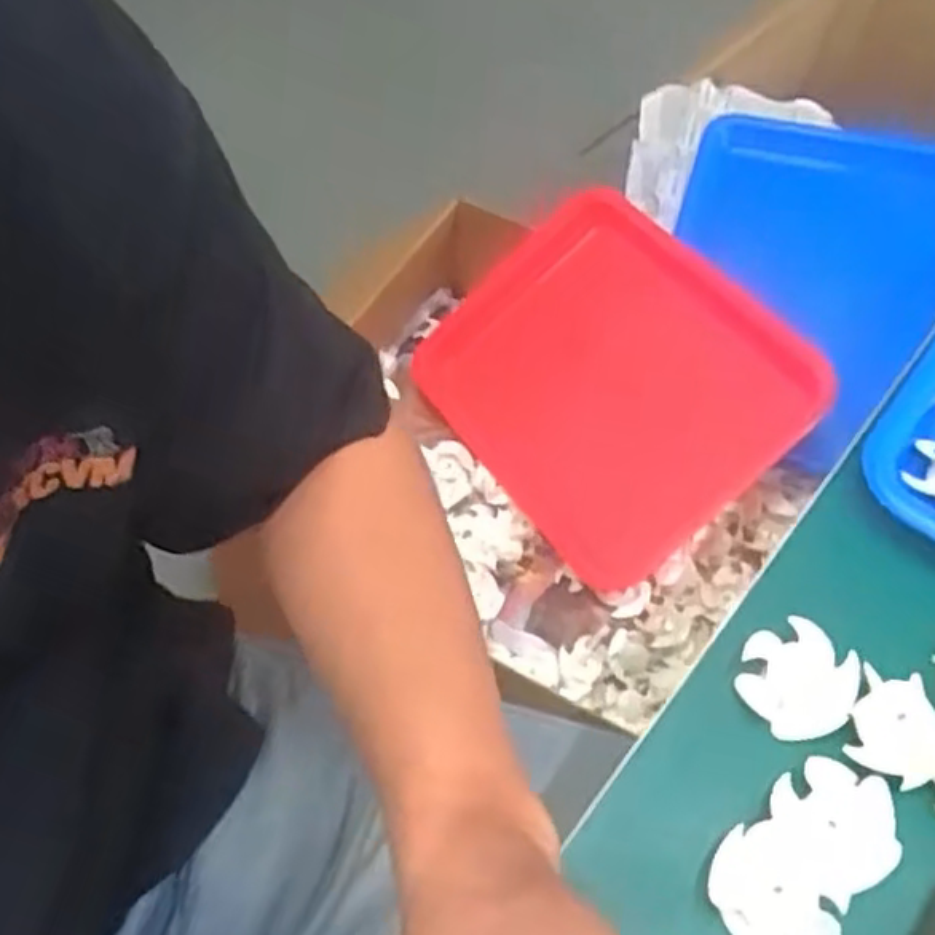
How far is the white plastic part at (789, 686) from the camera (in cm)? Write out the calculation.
Endpoints: (733, 680), (861, 680)
Physical size ≈ 5.0 cm
Apparent size = 861 - 733 = 128 px
Focal length ≈ 1000 px
Depth = focal length * physical size / apparent size = 1000 * 5.0 / 128 = 39.1 cm
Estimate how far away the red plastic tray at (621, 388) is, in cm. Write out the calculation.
Endpoints: (497, 262), (733, 498)
Physical size ≈ 31.4 cm
Apparent size = sqrt((733 - 497)^2 + (498 - 262)^2) = 334 px
Depth = focal length * physical size / apparent size = 1000 * 31.4 / 334 = 94.0 cm
